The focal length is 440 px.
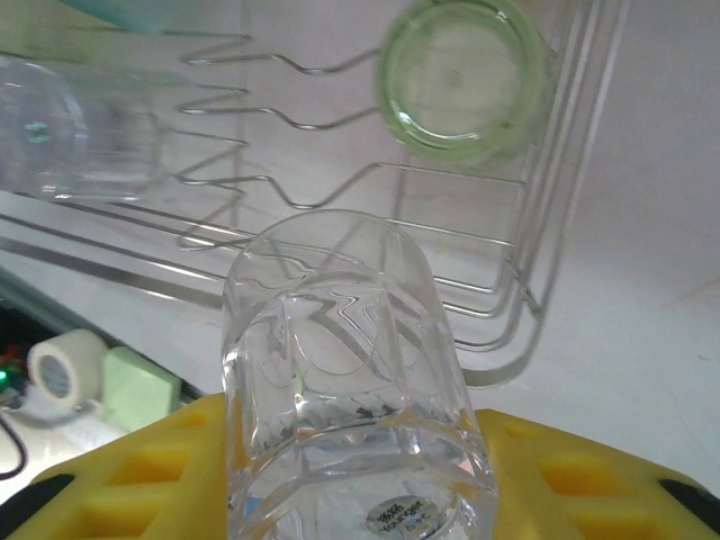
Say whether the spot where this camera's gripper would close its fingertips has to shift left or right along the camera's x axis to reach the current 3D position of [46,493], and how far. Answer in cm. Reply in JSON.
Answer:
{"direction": "left", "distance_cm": 4.3}

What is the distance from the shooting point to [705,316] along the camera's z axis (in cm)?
22.2

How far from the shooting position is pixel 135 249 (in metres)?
0.37

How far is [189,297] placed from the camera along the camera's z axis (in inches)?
14.09

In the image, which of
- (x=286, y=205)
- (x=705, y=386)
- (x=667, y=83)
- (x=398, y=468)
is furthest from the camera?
(x=286, y=205)

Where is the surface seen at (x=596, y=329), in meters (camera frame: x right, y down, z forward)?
(0.132, 0.033, 0.243)

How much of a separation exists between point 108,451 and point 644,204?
9.69 inches

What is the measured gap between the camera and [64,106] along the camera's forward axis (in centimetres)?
21.1

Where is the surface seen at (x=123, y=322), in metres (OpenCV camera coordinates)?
(-0.212, 0.047, 0.397)

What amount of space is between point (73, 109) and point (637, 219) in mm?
286

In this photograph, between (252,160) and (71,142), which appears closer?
(71,142)

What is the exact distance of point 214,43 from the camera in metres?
0.29

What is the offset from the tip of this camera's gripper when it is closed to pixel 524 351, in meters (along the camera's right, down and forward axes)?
(0.098, 0.015, 0.168)

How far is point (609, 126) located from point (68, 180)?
0.27 meters

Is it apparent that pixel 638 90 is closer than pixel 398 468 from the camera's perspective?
No

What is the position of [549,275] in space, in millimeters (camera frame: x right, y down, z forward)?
(107, 3, 247)

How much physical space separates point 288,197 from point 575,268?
0.18 m

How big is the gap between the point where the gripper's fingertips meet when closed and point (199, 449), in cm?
3.6

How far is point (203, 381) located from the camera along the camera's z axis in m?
0.38

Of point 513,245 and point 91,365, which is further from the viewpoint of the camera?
point 91,365

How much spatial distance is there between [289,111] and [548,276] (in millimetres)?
187

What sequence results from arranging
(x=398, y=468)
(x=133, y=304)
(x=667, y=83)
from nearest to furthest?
(x=398, y=468), (x=667, y=83), (x=133, y=304)

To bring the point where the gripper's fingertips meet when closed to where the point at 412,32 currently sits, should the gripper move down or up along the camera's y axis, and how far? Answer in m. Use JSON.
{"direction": "up", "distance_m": 0.115}

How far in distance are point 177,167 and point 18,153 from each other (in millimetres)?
115

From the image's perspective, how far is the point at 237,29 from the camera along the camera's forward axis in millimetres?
283

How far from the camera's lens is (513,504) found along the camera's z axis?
0.07 metres

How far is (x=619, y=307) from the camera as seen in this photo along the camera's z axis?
0.24 metres
